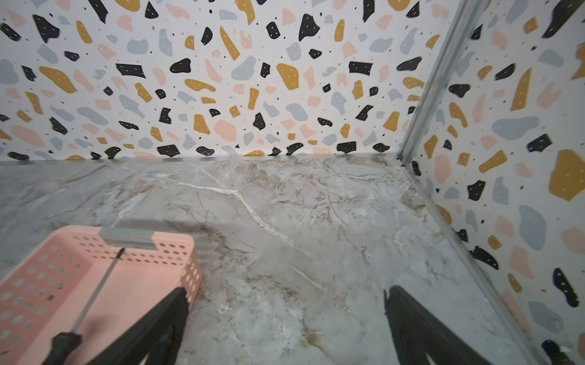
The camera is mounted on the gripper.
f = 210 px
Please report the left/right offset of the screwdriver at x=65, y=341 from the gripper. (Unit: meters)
Left by 0.255 m.

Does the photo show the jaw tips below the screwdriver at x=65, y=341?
No.

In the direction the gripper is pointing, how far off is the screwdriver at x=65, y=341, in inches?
2.9 in.

